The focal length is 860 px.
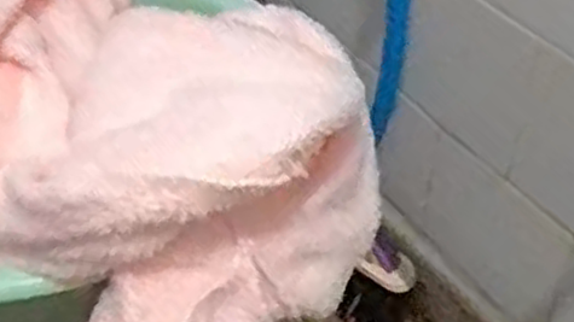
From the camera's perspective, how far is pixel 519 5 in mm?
632

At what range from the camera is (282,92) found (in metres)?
0.399

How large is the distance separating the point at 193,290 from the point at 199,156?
0.252 feet

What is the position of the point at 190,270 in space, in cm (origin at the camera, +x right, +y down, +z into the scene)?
(-4.7, 5.3, 41.6)

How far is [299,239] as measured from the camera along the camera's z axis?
0.448 m

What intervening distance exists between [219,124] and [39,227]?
9.4 cm

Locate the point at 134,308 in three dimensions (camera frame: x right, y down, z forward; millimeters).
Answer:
(-73, 70, 408)

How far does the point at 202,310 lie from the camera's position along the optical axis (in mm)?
419

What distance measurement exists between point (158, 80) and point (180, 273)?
9.4 centimetres

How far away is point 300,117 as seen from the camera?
388mm

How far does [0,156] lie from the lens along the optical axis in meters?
0.442

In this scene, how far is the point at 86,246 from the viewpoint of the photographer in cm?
39.2

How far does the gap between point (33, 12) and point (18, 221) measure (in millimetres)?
158

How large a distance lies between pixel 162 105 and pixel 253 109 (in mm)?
44

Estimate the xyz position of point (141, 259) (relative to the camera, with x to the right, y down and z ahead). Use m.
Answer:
(-0.070, 0.047, 0.409)

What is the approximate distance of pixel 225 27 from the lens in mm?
436

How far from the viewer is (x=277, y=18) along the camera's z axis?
496 millimetres
